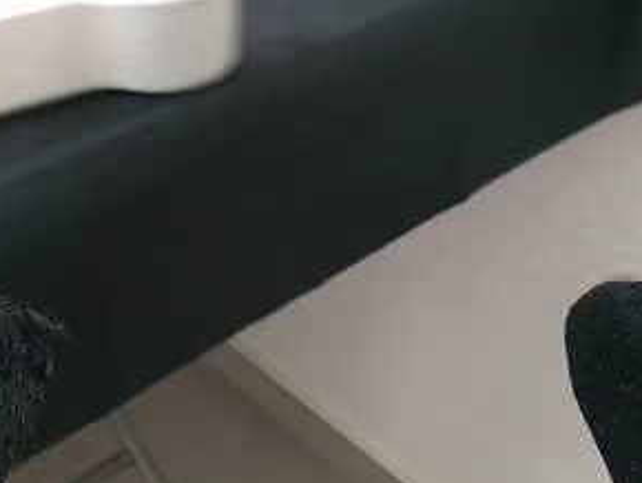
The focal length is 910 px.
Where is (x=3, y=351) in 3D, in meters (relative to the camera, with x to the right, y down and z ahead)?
(-0.031, 0.011, 0.087)

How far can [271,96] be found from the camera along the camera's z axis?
304mm

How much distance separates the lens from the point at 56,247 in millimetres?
265

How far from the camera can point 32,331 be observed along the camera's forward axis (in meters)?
0.098

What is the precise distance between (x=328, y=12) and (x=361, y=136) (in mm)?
52

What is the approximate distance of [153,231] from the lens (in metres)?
0.288

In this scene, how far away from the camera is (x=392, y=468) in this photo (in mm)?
1016

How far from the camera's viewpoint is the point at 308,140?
32.2 centimetres

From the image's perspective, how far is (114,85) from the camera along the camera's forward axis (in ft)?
0.953

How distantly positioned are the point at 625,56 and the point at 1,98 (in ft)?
0.978

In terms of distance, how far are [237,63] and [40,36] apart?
6.8cm

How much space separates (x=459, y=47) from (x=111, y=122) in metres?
0.153

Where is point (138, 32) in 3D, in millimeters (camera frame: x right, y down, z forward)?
(-58, -67, 286)

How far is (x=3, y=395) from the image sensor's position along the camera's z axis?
0.284ft

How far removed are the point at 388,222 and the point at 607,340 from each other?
26.7 centimetres

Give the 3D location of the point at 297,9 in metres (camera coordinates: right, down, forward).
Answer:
(-0.009, -0.090, 0.352)

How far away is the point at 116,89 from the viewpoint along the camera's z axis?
0.966 feet
